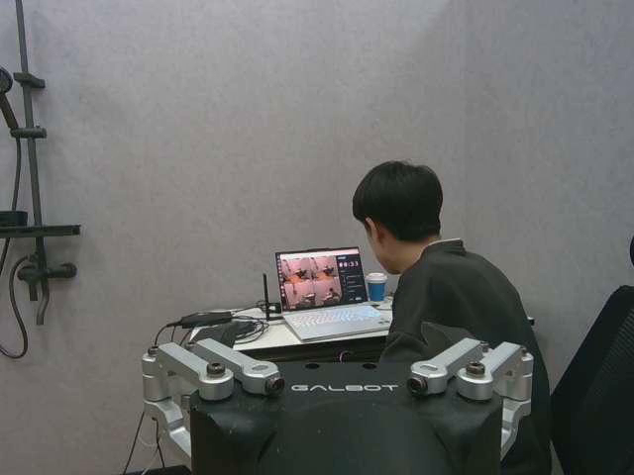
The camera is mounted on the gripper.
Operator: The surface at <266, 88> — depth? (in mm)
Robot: about 1316 mm
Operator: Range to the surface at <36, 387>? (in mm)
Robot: about 1206 mm
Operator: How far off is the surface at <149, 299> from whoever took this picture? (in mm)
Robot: about 1264 mm
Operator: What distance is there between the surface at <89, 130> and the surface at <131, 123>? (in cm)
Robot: about 14.3 cm
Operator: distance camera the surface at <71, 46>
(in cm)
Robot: about 118.0 cm
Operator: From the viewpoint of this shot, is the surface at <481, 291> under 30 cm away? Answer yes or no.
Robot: no
